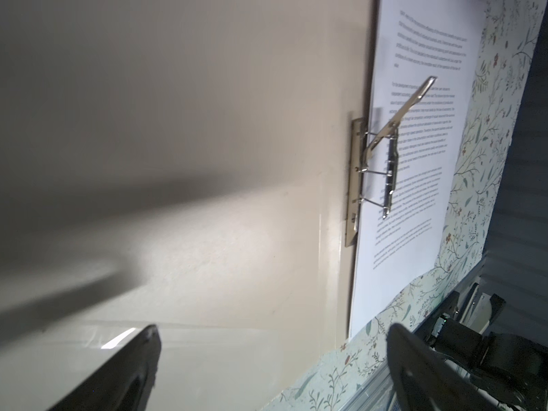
Question: what is distance of pixel (494, 357) to the camera
I need it in inches. Roughly is fine. Format: JSON
Answer: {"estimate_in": 14}

Question: Is pixel (315, 357) nearer the camera than pixel (394, 21), or is it the reverse? Format: JSON
Answer: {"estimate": "pixel (394, 21)"}

Question: Which would the camera see as farther away: pixel (460, 57) or pixel (99, 239)? Format: JSON
Answer: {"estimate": "pixel (460, 57)"}

